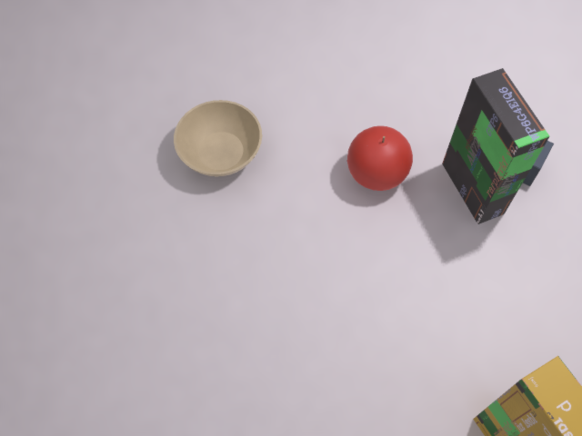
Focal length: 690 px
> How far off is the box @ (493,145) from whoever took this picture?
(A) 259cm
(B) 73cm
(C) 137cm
B
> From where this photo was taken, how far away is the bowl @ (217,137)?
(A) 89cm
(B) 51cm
A
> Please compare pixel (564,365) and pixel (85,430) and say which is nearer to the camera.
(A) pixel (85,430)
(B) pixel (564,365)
B
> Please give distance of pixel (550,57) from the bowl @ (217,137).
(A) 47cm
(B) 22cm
A
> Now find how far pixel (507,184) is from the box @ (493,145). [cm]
6cm
